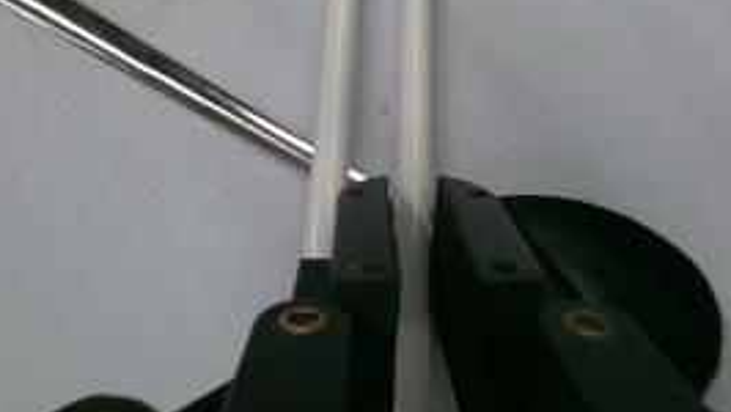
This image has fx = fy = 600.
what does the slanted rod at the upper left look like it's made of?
it looks like shiny metal.
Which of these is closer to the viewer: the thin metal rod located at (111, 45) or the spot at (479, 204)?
the spot at (479, 204)
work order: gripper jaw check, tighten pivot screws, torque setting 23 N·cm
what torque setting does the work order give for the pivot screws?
23 N·cm
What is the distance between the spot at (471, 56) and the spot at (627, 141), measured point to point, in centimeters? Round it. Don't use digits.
four centimetres
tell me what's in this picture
black gripper jaws and two pale upright rods over a plain light grey surface, with a shiny slanted rod at the upper left and a rounded black object on the right.
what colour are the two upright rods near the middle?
white or off-white
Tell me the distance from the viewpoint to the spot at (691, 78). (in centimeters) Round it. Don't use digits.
twelve centimetres
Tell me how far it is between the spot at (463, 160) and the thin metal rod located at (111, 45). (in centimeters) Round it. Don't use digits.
eight centimetres
